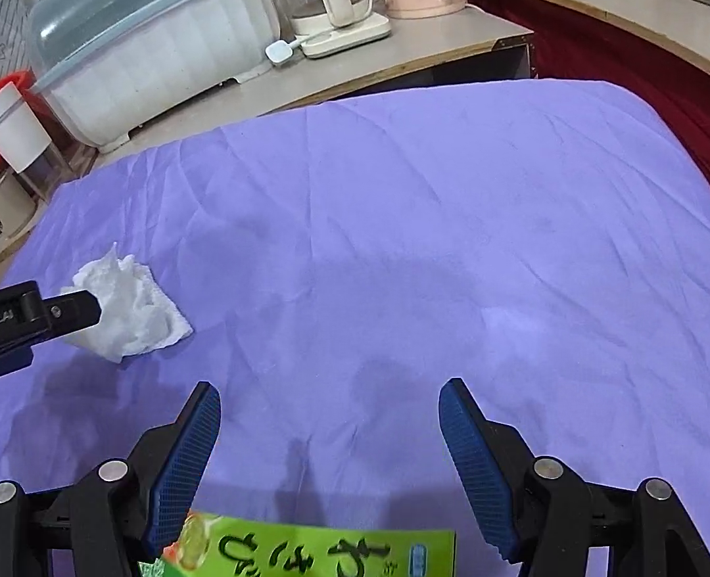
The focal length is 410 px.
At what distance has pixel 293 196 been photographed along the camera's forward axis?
27.4cm

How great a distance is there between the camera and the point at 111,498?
6.1cm

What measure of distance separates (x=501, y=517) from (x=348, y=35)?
597 millimetres

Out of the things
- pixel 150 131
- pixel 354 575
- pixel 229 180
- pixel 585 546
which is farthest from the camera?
pixel 150 131

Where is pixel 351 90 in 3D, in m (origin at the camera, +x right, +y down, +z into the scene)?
(-0.002, -0.242, 0.458)

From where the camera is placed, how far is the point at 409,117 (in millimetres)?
304

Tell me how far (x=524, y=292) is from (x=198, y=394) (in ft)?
0.505

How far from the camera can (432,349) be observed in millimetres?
182

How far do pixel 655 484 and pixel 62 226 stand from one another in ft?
1.647

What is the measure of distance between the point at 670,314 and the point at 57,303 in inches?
11.46

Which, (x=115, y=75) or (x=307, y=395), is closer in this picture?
(x=307, y=395)

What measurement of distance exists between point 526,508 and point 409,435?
9.5cm

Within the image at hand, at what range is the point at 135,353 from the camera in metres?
0.218

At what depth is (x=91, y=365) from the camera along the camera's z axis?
22.6 cm

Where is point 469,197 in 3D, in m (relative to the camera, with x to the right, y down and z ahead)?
(0.069, -0.054, 0.235)

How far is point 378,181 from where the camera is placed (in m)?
0.262

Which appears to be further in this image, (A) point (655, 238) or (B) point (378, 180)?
(B) point (378, 180)

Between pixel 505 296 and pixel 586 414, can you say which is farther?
pixel 505 296

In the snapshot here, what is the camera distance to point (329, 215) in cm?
25.3

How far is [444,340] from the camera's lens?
0.602ft

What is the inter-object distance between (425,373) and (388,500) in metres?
0.058

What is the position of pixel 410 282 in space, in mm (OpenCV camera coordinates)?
(28, -3, 207)

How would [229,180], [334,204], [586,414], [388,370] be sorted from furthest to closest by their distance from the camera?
1. [229,180]
2. [334,204]
3. [388,370]
4. [586,414]
